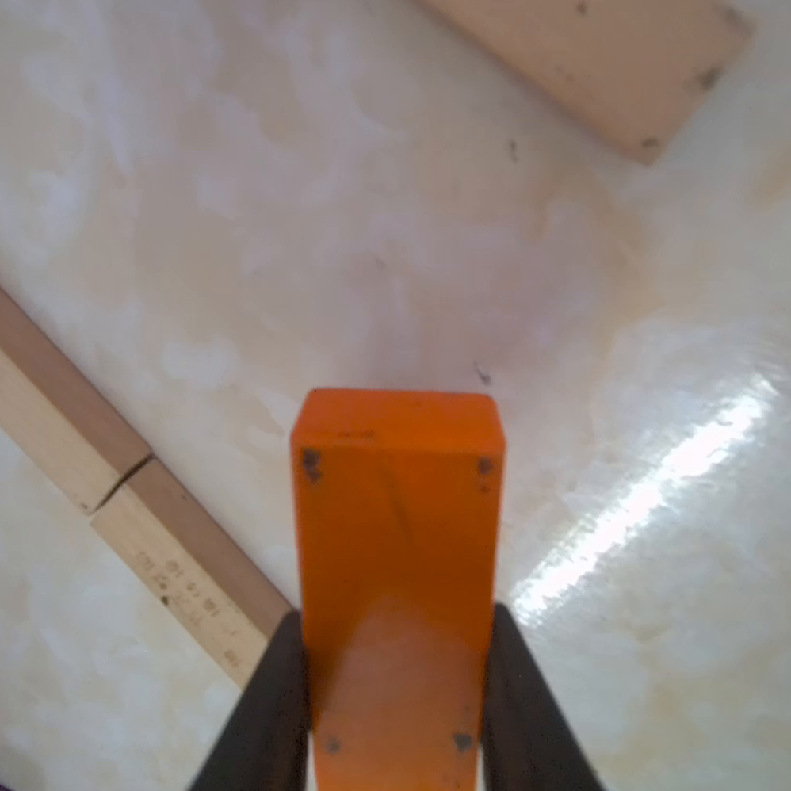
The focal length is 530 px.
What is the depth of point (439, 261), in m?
0.126
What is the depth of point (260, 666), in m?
0.079
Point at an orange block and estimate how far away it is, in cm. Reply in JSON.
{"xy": [396, 456], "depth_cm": 7.3}
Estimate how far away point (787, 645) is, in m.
0.128
